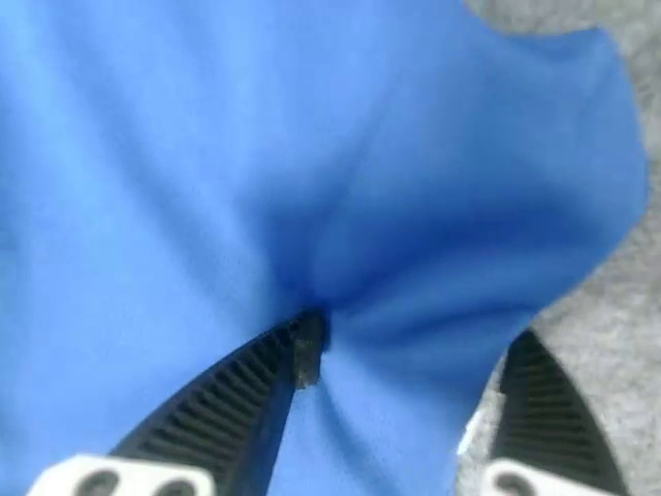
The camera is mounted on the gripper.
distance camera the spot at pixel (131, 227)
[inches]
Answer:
approx. 5.3 inches
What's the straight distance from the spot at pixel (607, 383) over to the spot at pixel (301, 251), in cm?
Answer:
approx. 8.6 centimeters
